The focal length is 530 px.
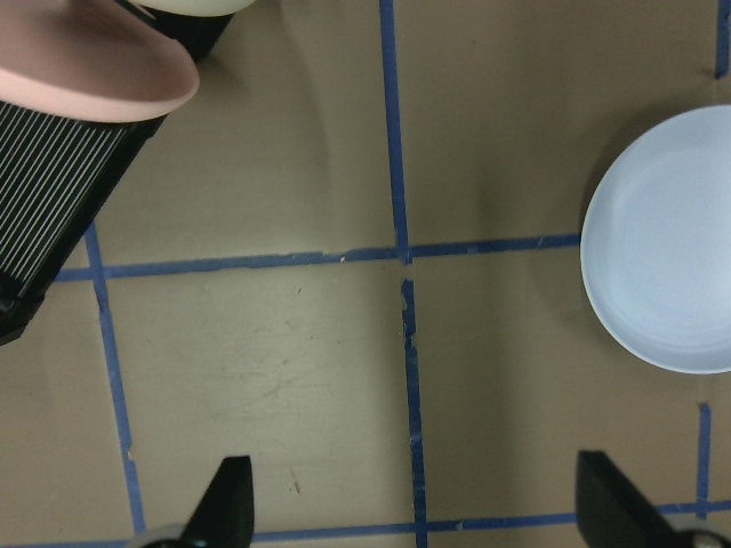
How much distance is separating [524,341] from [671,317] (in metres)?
0.117

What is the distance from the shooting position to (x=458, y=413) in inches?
17.20

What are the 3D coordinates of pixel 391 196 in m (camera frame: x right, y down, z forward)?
(0.016, -0.058, 0.405)

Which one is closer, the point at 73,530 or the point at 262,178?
the point at 262,178

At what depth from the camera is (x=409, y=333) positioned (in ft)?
1.393

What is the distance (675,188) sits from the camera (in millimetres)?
404

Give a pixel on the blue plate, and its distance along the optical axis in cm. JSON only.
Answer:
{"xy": [667, 234], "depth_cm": 41.0}

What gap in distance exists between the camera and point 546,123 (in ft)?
1.303

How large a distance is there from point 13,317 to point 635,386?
48.9 centimetres

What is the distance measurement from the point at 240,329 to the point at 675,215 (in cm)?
35.2

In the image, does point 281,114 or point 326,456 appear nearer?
point 281,114

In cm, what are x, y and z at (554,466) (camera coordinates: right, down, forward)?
(15.5, 16.3, 44.6)

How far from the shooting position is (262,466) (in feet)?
1.454

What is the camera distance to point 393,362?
0.429 m

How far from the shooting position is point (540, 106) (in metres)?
0.395

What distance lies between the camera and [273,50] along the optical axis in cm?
38.6

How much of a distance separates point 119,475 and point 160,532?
6.2cm

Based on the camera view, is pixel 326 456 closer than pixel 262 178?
No
